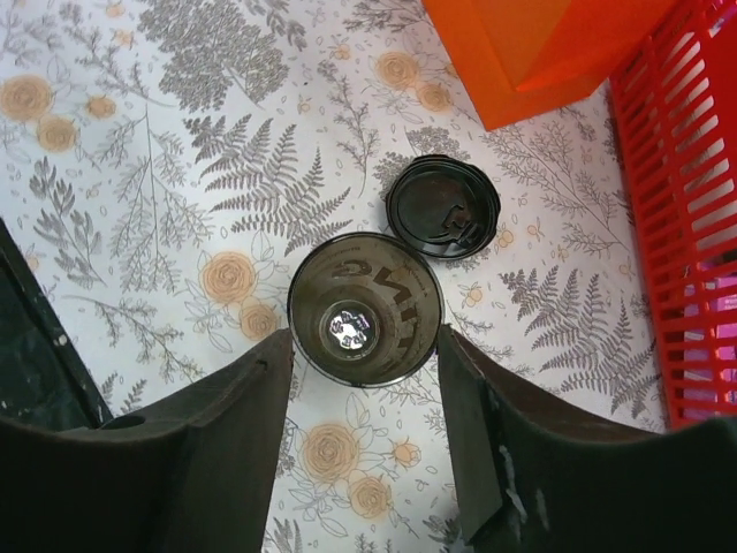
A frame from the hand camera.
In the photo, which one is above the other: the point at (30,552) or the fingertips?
the fingertips
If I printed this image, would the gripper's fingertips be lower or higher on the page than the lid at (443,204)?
lower
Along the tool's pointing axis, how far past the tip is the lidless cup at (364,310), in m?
0.12 m
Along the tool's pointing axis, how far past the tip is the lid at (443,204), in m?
0.21 m
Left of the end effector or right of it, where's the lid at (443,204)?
right
